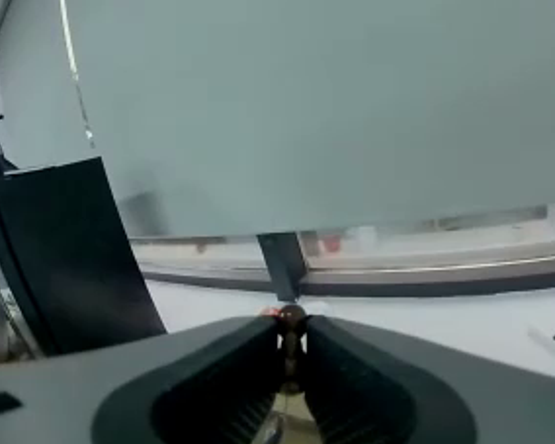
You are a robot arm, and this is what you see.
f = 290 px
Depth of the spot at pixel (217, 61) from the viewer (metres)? 0.76 metres or so.
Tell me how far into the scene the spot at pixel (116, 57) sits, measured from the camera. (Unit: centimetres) The depth is 98 centimetres.
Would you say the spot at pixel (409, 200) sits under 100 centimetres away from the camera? yep
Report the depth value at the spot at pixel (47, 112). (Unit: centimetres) 149 centimetres.
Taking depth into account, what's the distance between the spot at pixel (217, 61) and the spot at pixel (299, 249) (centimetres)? It comes to 69 centimetres.
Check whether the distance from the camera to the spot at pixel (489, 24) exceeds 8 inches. yep
